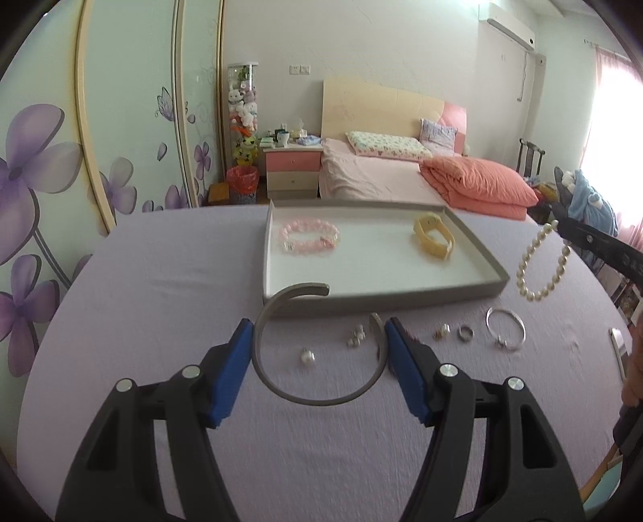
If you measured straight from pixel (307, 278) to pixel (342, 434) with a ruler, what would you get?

0.6 ft

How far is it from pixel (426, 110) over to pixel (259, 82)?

5.0 ft

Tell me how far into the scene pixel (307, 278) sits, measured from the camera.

1.0 ft

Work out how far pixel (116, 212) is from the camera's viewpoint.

2.1 ft

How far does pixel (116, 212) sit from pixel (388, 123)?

7.0 ft

